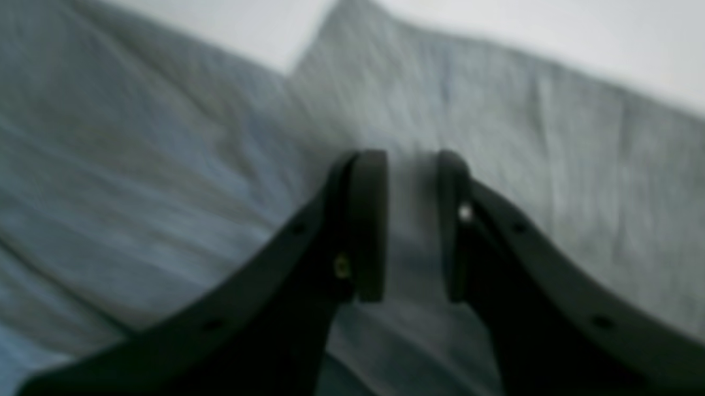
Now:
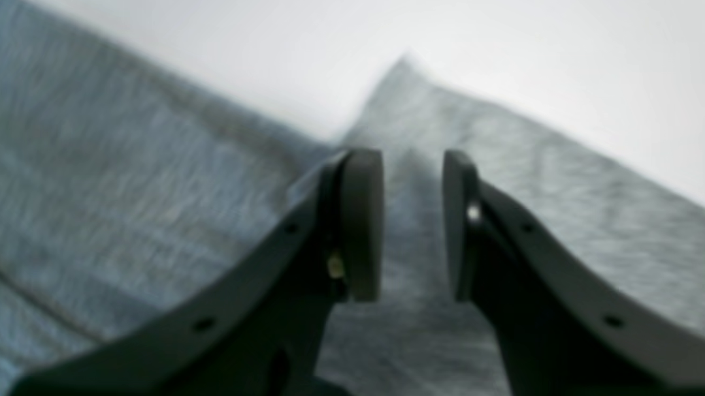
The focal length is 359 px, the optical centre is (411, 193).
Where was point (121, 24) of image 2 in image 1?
out of view
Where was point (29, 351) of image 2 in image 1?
out of view
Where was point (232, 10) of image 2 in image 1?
out of view
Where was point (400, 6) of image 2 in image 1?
out of view
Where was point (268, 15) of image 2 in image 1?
out of view
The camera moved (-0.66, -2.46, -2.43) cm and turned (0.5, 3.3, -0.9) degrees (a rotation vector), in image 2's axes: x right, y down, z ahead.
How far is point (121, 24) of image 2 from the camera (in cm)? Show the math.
In image 1: out of view, so can't triangulate
Estimated depth: about 14.8 cm
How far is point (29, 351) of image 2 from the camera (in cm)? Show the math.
In image 1: out of view, so can't triangulate
Estimated depth: about 15.3 cm
